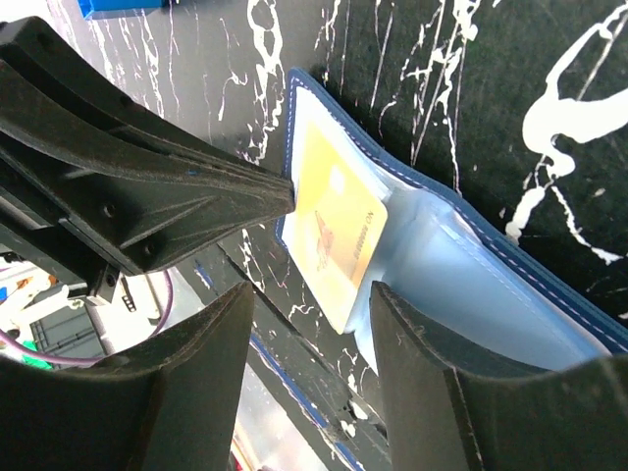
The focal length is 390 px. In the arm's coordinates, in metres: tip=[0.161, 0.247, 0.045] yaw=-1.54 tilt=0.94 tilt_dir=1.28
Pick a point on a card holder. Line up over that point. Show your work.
Card holder: at (439, 255)
Where the gripper would land: (343, 273)
Gap right in the picture ≈ 0.039 m
Gap up in the picture ≈ 0.031 m
Picture right, in the arm's axes = (cos(yaw), sin(yaw)) = (cos(-1.54), sin(-1.54)) = (0.031, -1.000)
Picture up, in the arm's axes = (-sin(yaw), cos(yaw)) = (1.000, 0.031)
Move = gap right × picture right + gap up × picture up = 0.039 × (0.031, -1.000) + 0.031 × (1.000, 0.031) = (0.032, -0.038) m
Goal = tip + move = (0.161, 0.247) + (0.032, -0.038) = (0.193, 0.209) m
Length of the move = √(0.032² + (-0.038)²) = 0.050 m
Already lined up (within 0.02 m)? 0.050 ≥ 0.02, so no
